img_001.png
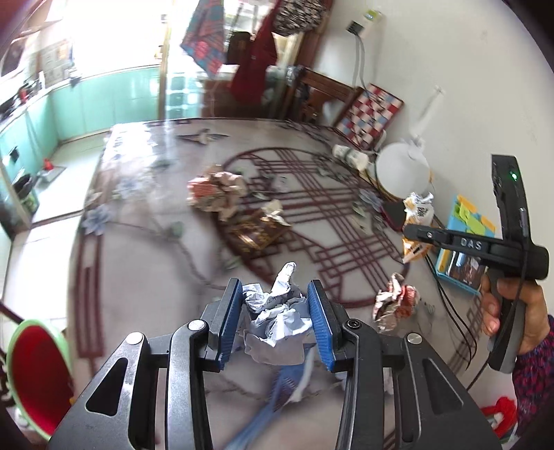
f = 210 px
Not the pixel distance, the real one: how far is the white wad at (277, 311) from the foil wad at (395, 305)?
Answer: roughly 23.5cm
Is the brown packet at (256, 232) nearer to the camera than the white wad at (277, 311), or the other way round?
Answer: the white wad
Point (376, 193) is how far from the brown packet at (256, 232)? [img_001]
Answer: roughly 38.1cm
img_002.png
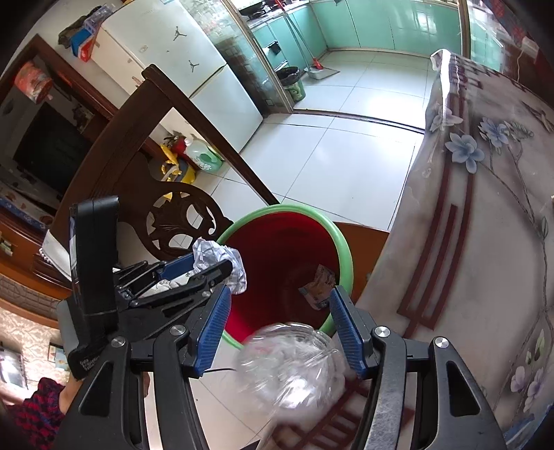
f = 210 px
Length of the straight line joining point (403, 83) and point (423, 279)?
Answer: roughly 185.8cm
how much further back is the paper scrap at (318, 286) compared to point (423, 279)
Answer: roughly 34.1cm
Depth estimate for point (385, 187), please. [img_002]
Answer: roughly 96.9cm
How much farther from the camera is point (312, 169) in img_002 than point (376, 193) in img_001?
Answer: 69.5cm
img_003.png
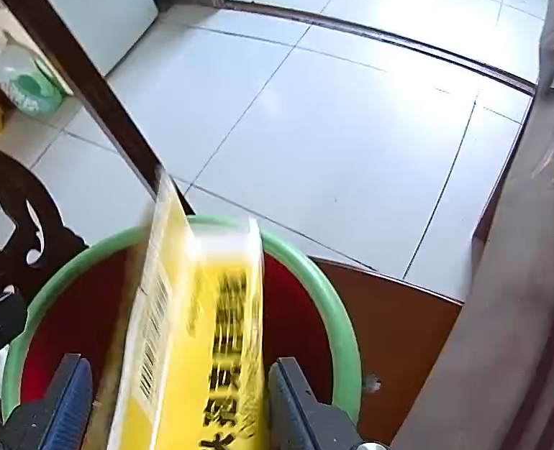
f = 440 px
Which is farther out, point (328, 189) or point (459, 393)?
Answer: point (328, 189)
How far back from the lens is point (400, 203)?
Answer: roughly 103.9cm
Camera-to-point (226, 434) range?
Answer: roughly 10.6cm
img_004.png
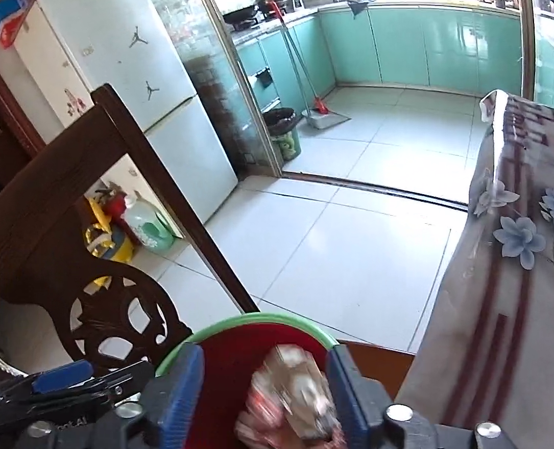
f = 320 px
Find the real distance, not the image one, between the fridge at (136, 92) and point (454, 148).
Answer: roughly 164.1cm
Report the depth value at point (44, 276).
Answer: roughly 29.7cm
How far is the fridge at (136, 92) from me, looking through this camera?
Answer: roughly 119.8cm
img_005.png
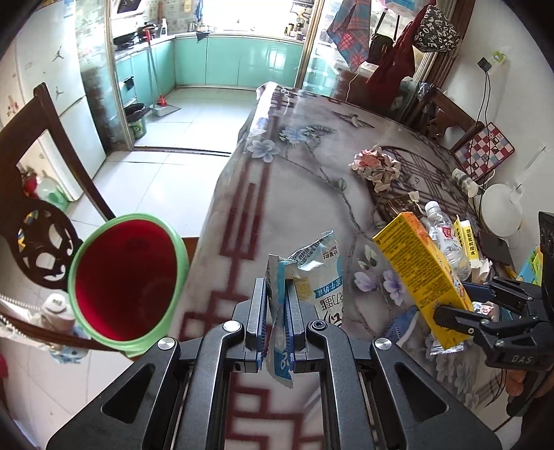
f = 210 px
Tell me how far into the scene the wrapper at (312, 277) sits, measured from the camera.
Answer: roughly 14.3cm
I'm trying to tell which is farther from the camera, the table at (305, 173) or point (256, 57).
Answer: point (256, 57)
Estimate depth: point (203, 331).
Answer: roughly 19.3cm
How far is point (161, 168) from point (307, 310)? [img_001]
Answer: roughly 39.3cm
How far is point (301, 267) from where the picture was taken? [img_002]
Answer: roughly 51.5cm
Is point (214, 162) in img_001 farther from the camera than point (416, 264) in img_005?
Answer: yes
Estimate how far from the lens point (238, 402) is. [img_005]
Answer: roughly 15.6cm
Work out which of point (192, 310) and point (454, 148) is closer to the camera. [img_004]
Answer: point (192, 310)
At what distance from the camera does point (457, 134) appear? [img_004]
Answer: roughly 165.1cm
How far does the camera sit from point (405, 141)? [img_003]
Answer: roughly 112.1cm
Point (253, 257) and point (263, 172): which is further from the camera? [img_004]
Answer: point (263, 172)
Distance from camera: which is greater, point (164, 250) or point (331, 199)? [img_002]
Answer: point (331, 199)
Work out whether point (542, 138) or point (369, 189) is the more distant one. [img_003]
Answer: point (369, 189)
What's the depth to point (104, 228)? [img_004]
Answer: roughly 156.8cm
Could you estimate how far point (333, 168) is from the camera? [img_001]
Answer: roughly 53.5cm
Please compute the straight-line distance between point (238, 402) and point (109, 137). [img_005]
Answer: roughly 195.9cm
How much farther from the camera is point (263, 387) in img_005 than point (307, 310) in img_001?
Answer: 6.1cm
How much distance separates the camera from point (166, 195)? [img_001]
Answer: roughly 32.9cm
